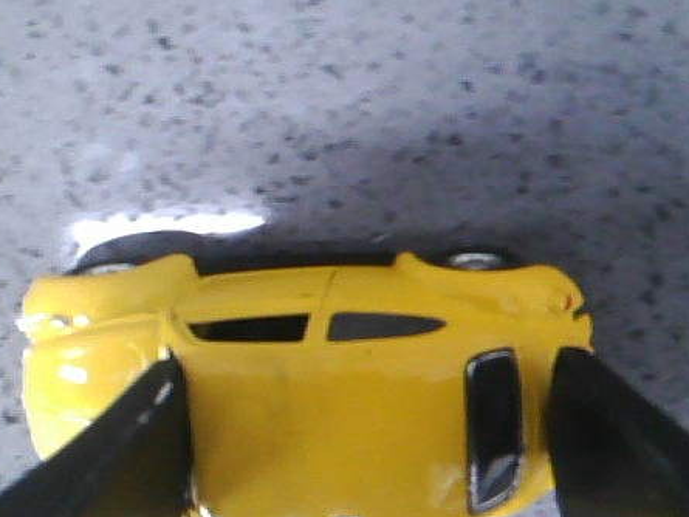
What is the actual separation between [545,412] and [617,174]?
0.048 m

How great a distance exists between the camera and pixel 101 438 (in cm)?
9.1

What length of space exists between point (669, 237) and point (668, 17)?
0.040 meters

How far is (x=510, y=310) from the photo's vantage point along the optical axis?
12.7 centimetres

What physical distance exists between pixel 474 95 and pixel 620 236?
39mm

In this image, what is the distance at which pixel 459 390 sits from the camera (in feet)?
0.384

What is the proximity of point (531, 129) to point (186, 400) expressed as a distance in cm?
7.8

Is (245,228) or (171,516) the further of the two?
(245,228)

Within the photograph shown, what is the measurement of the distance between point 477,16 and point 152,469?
93 millimetres

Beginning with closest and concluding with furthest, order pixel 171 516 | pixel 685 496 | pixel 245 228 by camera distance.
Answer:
pixel 685 496
pixel 171 516
pixel 245 228

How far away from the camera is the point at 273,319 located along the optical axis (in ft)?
0.410

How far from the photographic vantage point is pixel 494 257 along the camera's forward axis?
143 mm

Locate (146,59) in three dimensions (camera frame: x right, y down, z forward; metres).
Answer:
(-0.037, -0.038, 0.144)

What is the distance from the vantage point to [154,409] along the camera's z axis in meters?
0.099

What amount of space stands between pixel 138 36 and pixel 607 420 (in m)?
0.106

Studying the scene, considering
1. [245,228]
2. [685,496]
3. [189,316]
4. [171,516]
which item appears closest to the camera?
[685,496]

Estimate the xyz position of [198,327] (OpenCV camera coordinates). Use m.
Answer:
(-0.023, 0.011, 0.125)

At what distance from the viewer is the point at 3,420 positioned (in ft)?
0.544

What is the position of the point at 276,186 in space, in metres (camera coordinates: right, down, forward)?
(-0.013, -0.014, 0.147)

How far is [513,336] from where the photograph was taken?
0.402 feet

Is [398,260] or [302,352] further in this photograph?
[398,260]

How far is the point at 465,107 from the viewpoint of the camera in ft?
0.460

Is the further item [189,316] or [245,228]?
[245,228]
